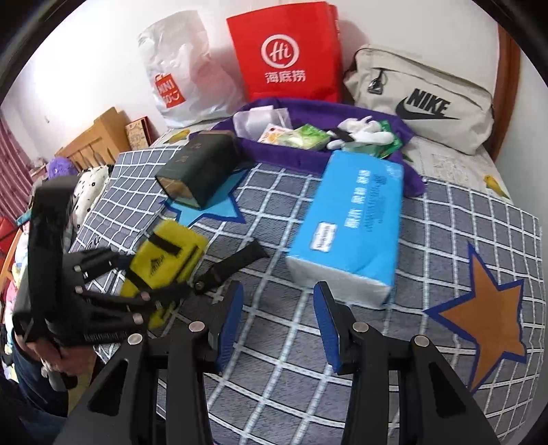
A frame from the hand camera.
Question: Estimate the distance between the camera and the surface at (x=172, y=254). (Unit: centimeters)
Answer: 18.0 centimeters

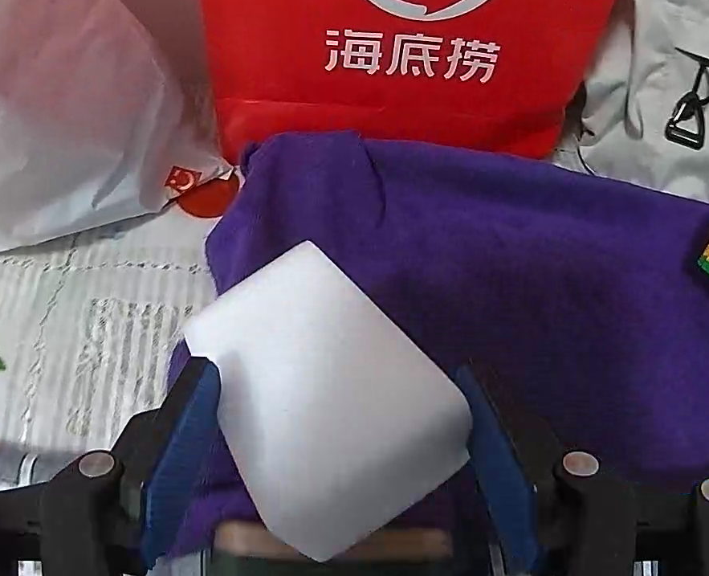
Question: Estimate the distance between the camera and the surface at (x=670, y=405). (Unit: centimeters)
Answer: 24.0 centimeters

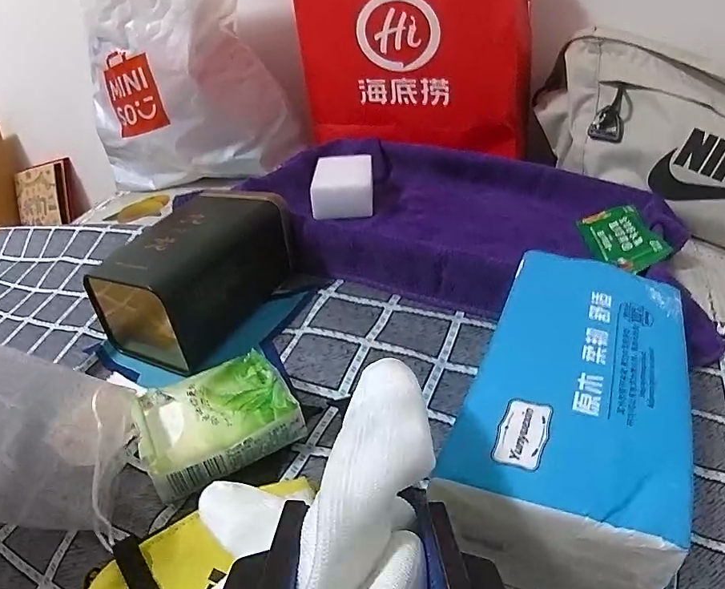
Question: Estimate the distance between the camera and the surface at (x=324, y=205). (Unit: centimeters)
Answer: 41.0 centimeters

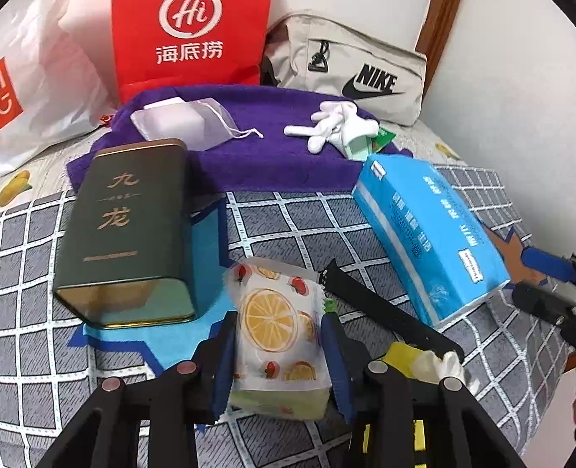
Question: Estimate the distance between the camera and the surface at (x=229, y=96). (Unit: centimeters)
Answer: 33.9 centimeters

